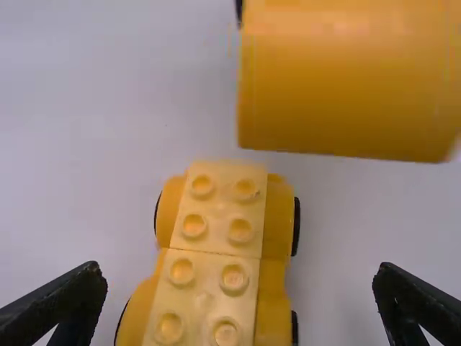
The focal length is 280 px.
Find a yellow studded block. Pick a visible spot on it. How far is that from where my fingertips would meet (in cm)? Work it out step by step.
Where the fingertips would meet: at (238, 277), depth: about 9.5 cm
Yellow studded block: at (220, 220), depth: about 10.0 cm
Ahead = object depth - fingertip depth = 10.0 - 9.5 = 0.5 cm
Right of the fingertips: about -0.6 cm
Down from the fingertips: about -1.9 cm
Straight-line distance = sqrt(ahead^2 + right^2 + down^2) = sqrt(0.5^2 + (-0.6)^2 + (-1.9)^2) = 2.1 cm
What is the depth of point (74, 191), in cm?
15.8
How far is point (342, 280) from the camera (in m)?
0.126
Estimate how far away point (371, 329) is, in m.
0.114
